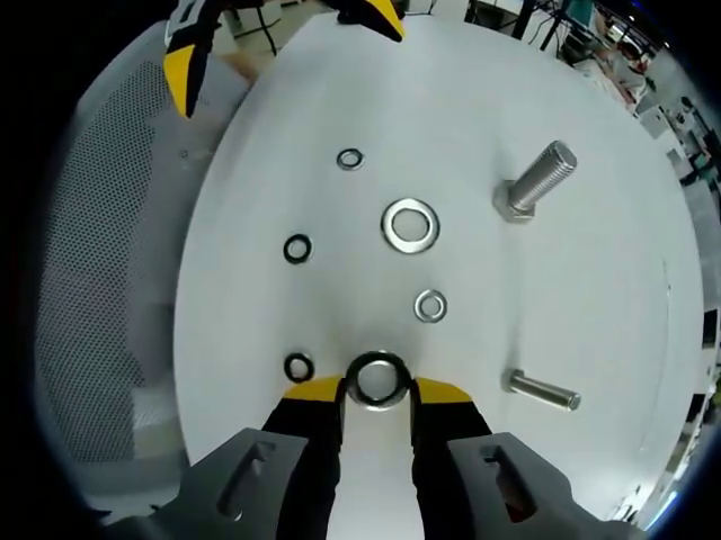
### what's the real distance the large upright bolt seen at (535, 180) to the point at (258, 142)
No need to be exact.
20 centimeters

### Tell me the distance from the viewpoint to the held washer seen at (376, 359). No need to be exact.
12 centimeters

### For this image, determine the depth of the small washer seen at (297, 237). No need to be exact.
14 centimeters

### I want to know how far the small washer seen at (297, 237) is from the held washer seen at (376, 359). No need to be exact.
9 centimeters

### Give me the range from the camera to the large upright bolt seen at (535, 180). No need to be exact.
10 centimeters

### Where along the depth axis is the point at (443, 78), counting from the camera? No need to be exact.
17 centimeters

### Depth difference? the point at (286, 114) vs. the small upright bolt seen at (540, 390). No need to be exact.
8 centimeters

